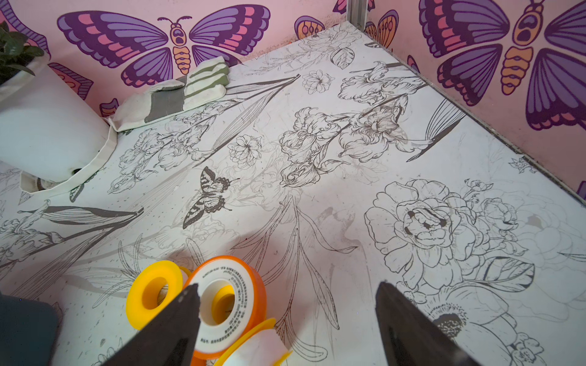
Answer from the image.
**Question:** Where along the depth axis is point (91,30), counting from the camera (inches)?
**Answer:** 14.9 inches

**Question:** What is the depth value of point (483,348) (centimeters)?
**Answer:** 15.9 centimeters

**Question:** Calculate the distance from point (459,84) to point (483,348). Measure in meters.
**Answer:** 0.335 meters

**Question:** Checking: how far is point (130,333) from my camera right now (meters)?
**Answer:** 0.214 meters

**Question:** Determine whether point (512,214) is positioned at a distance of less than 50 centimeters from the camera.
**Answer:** Yes

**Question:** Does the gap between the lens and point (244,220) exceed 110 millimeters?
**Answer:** Yes

